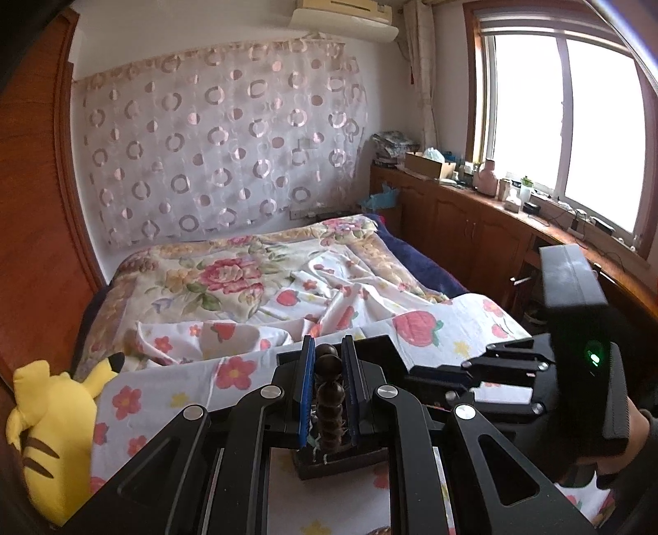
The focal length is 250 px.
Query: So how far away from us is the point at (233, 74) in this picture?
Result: 125.7 cm.
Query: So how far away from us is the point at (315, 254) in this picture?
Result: 112.0 cm.
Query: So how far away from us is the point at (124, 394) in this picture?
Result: 23.7 cm.
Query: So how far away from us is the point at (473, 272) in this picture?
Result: 137.4 cm.
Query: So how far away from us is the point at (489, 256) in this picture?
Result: 123.7 cm.
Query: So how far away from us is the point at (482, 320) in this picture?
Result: 37.4 cm.
